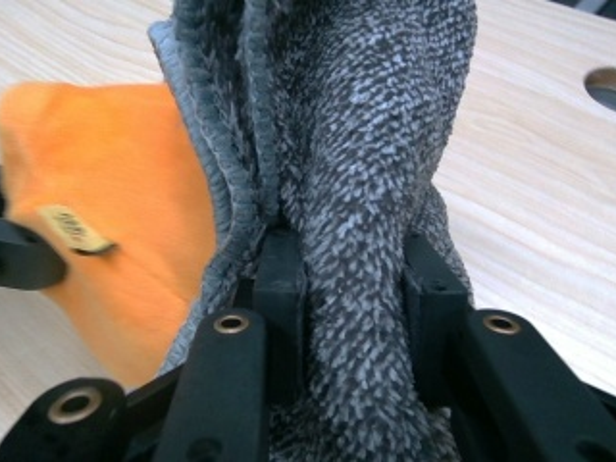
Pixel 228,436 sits 4.8 cm from the camera.
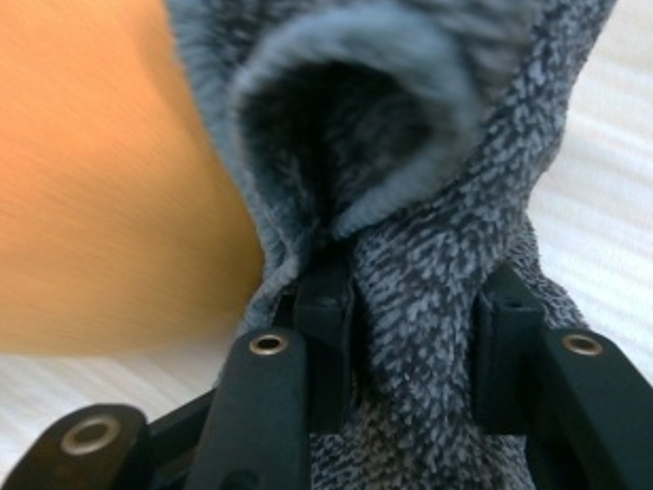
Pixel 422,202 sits 7.5 cm from the camera.
